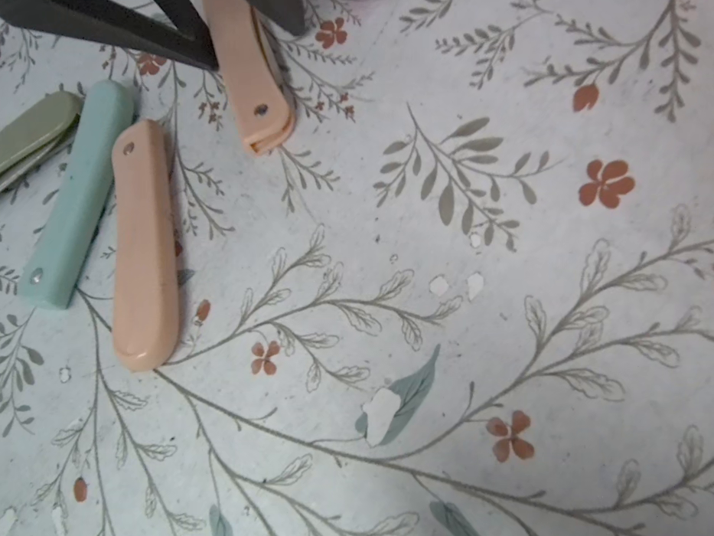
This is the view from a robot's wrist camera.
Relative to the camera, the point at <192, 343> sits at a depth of 20 centimetres.
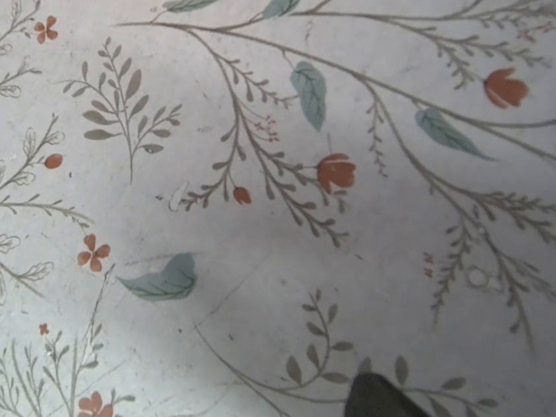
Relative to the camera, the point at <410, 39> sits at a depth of 16 centimetres.
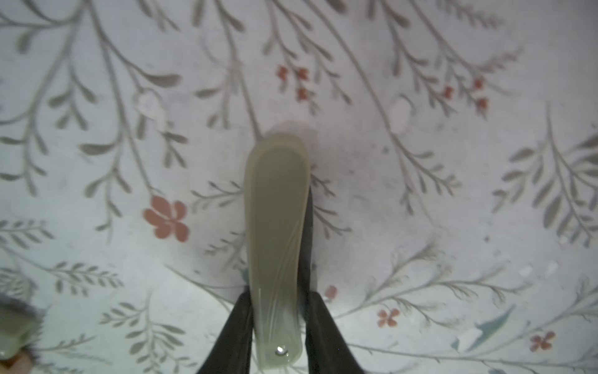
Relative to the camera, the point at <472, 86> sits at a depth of 7 centimetres.
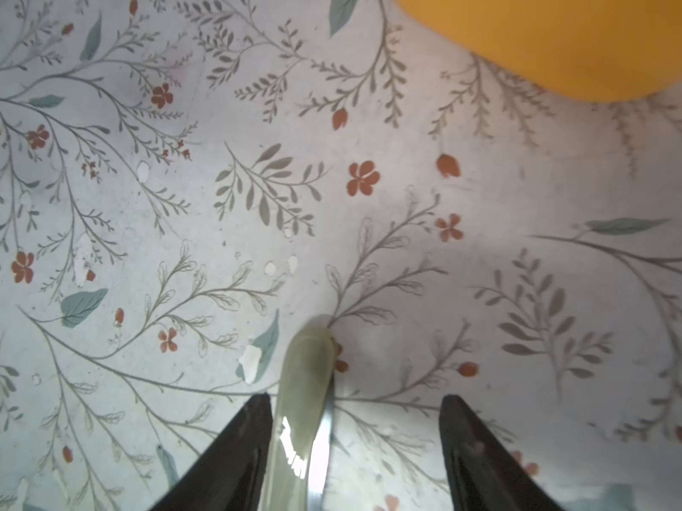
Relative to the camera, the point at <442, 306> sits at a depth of 12 centimetres.
